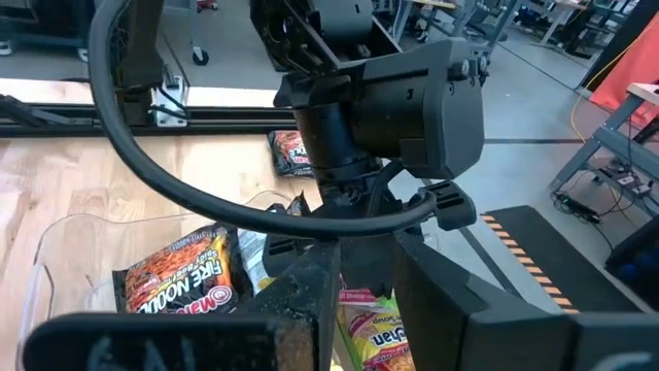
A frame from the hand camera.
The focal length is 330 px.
How distant is point (11, 25) from point (476, 111)?
Options: 1.68 metres | 2.94 metres

2.94 metres

For point (11, 25) and point (476, 111), which is farther from the camera?
Options: point (11, 25) | point (476, 111)

point (11, 25)

What distance separates point (443, 27) from the camera?
Options: 5.76 metres | 3.83 metres

3.83 metres

What's the distance from my viewpoint to point (73, 56)?
Options: 1.22 metres | 2.25 metres

2.25 metres

Give me the direct distance from point (478, 213) to point (65, 54).
Options: 6.17 metres | 2.93 metres | 8.96 metres | 4.26 metres

2.93 metres

Would you say point (565, 105) or point (65, 54) is farther from the camera?
Options: point (65, 54) | point (565, 105)

point (565, 105)

Could you estimate how far point (478, 213) is from the camera?
Options: 9.44 metres | 4.40 metres | 0.96 metres | 2.05 metres

2.05 metres

Any idea how far point (565, 105) is from point (73, 56)?
Options: 4.86 metres | 2.75 metres | 0.88 metres | 1.56 metres

4.86 metres

